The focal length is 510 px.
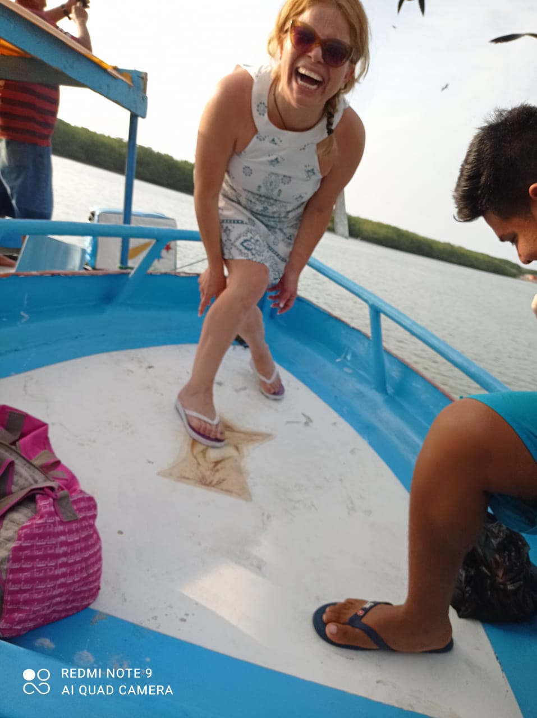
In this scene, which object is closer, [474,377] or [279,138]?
[474,377]

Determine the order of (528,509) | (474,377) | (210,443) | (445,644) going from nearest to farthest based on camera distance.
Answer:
(528,509), (445,644), (474,377), (210,443)

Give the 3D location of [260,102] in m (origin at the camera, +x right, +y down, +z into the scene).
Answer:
(-0.02, -0.72, 1.44)

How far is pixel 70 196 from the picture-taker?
16.7 ft

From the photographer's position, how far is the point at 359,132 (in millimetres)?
1585

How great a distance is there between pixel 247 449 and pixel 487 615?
29.4 inches

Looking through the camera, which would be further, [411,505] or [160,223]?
[160,223]

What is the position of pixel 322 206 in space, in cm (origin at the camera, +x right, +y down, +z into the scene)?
(18, -50, 169)

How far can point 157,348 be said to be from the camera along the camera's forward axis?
2012mm

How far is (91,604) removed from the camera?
0.87 meters

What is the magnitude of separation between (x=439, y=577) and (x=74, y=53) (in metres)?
1.76

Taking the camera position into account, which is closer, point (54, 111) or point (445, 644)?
point (445, 644)

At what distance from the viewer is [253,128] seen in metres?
1.47

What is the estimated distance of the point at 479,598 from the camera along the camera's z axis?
3.38 ft

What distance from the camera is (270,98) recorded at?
1.44 metres

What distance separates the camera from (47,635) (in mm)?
778

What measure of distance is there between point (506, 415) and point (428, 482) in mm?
160

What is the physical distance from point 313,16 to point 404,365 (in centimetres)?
108

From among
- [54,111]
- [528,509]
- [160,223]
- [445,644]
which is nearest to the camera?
[528,509]

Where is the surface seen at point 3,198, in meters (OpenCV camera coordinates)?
(-1.33, -0.80, 2.57)

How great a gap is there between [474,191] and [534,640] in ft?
2.83

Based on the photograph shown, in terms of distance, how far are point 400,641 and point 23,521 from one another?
67cm

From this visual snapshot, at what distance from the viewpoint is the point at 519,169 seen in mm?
819
